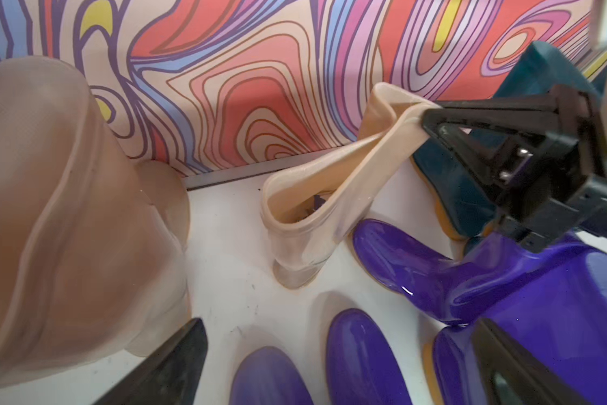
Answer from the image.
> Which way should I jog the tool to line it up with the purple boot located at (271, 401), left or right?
left
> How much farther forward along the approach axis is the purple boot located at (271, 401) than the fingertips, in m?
0.092
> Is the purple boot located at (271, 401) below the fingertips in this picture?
yes
